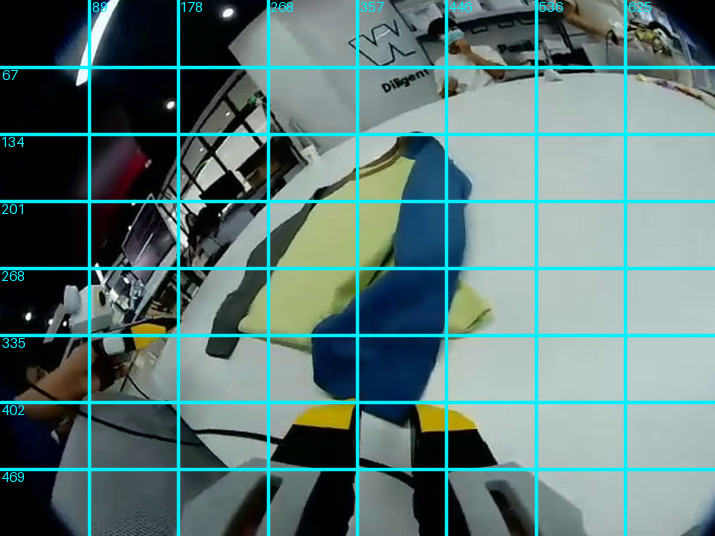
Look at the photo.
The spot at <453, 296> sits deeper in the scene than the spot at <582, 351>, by 6.8 cm.
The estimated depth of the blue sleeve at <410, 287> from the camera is 15.6 cm.
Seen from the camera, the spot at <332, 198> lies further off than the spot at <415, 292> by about 29.3 cm.
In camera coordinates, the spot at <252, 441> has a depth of 15.5 cm.
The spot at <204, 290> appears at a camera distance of 59.8 cm.
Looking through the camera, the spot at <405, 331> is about 14.4 cm away.
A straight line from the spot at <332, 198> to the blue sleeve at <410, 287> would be 33.2 cm long.
